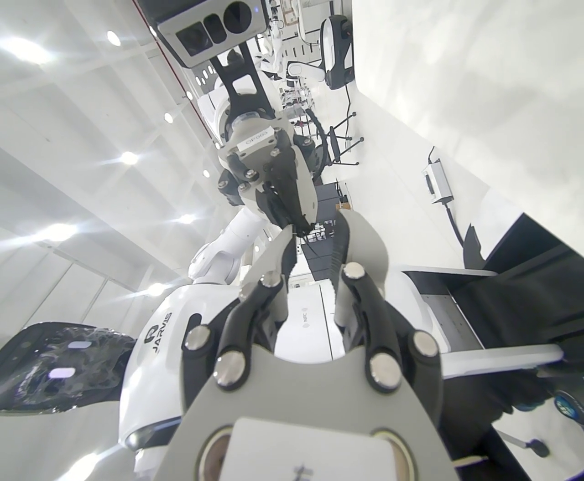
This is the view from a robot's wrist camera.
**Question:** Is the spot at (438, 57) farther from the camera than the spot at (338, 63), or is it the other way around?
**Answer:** the spot at (338, 63)

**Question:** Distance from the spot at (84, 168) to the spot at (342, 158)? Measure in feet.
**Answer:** 15.0 ft

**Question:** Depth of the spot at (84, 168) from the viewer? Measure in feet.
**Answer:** 11.6 ft

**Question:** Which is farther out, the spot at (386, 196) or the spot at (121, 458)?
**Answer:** the spot at (121, 458)

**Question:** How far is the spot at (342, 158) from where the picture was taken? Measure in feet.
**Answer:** 13.1 ft

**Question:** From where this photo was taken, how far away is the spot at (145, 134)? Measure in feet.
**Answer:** 14.9 ft

